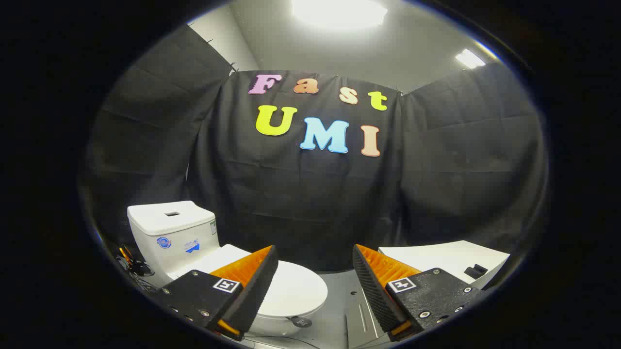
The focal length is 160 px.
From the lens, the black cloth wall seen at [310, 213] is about 114.1cm away.
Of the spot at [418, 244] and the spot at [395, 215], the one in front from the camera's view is the spot at [418, 244].
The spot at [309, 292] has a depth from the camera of 37.6cm.
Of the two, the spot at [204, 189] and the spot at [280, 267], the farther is the spot at [204, 189].
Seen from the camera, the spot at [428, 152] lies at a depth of 93.1cm.
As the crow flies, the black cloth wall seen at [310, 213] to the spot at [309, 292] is 77.5cm.
